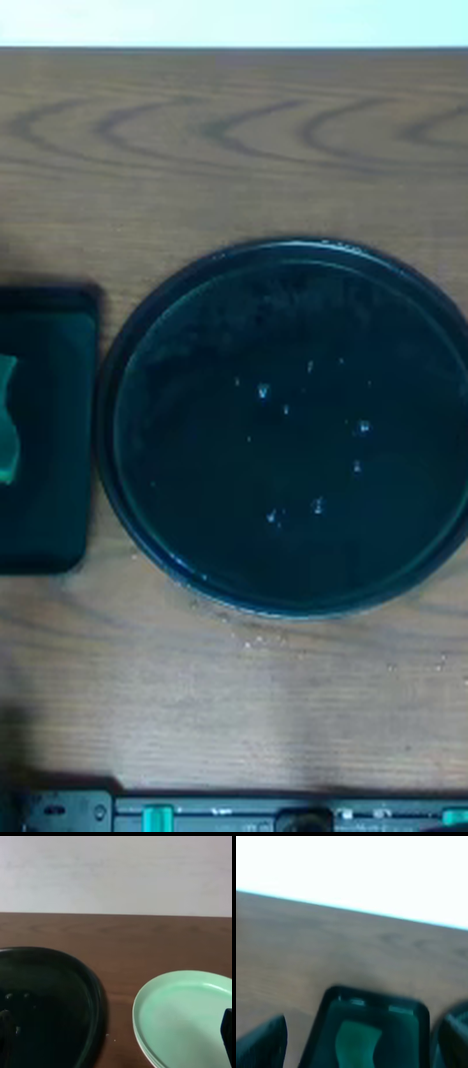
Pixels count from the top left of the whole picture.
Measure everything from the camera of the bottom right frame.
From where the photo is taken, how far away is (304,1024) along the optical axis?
378mm

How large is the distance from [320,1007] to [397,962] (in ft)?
0.693

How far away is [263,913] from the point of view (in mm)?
600

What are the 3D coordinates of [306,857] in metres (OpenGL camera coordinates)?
(-0.113, 0.236, -0.528)

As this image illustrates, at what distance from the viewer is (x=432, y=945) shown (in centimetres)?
53.3

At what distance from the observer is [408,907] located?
56.1cm

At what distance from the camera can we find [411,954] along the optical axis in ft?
1.665

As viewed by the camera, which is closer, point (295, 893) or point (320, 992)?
point (320, 992)

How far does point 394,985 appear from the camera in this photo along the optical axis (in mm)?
443

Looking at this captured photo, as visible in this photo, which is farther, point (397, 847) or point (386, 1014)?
point (397, 847)

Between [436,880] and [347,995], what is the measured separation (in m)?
0.343

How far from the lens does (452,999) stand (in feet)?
1.379

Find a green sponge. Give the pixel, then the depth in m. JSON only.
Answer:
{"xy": [358, 1041], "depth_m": 0.334}

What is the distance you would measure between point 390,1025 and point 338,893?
0.370m

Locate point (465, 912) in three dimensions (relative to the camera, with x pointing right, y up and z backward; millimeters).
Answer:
(301, 105, -536)

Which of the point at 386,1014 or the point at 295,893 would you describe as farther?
the point at 295,893

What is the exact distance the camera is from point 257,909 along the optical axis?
611 millimetres

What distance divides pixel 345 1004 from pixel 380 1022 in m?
0.073
